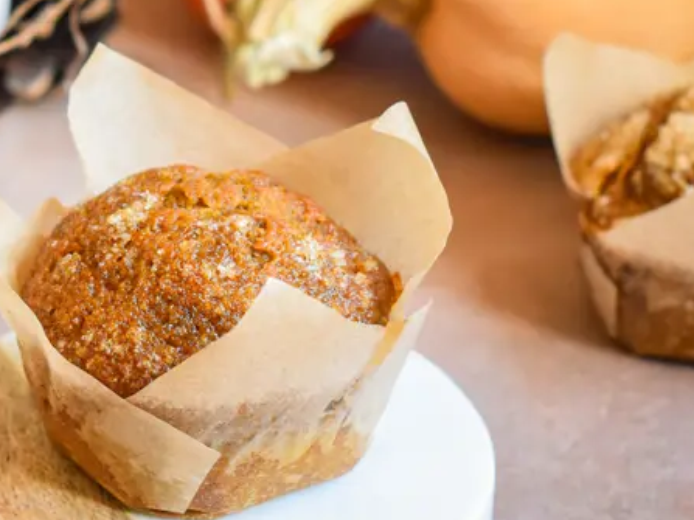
Need to know how much deeper the spot at pixel [666, 87] is than the parchment paper wrapper near [284, 337]. Report lengths in inches. Roughly is fine. Leave out the unit. 5
Give the depth of the spot at pixel [339, 503] relative to the camera. Report lengths in inches. Roughly is fine. Leave out the unit. 20
Report the depth value at the spot at pixel [101, 509]. Report lengths in inches. Roughly is fine. Leave out the unit. 20
From the camera's point of view, is the spot at pixel [14, 236] more than 40 inches away? no
